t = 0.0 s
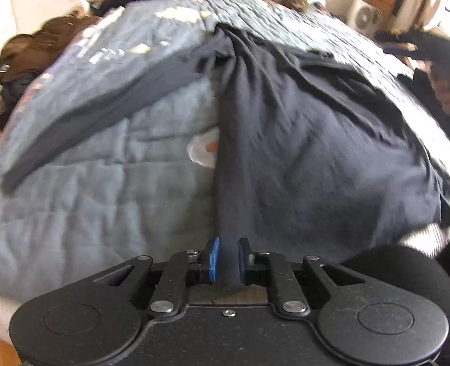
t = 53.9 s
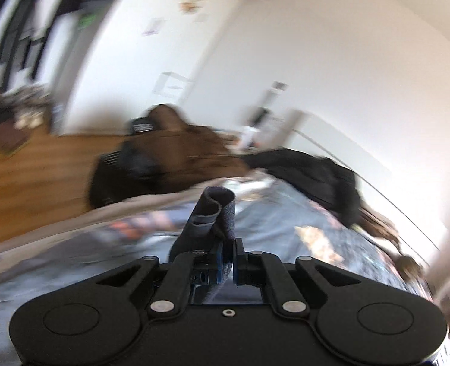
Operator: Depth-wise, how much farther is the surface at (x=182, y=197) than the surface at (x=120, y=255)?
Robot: around 30.2 cm
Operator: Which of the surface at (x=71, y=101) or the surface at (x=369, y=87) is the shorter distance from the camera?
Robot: the surface at (x=71, y=101)
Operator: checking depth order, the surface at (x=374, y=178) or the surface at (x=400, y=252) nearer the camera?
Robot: the surface at (x=400, y=252)
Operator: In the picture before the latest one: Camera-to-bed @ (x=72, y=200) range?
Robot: around 20.5 cm
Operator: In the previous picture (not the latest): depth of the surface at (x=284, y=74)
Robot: around 41.4 cm
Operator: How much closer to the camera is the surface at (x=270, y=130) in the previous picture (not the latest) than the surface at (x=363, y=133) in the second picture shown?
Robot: 120.4 cm
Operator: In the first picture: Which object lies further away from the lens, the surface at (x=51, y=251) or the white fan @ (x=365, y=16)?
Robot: the white fan @ (x=365, y=16)
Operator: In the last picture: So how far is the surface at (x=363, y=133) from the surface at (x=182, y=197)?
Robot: around 156.0 cm
